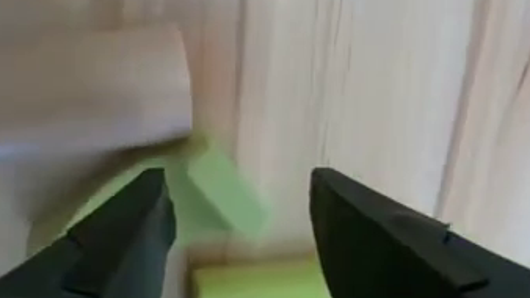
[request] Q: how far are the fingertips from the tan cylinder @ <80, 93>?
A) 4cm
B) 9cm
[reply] A)
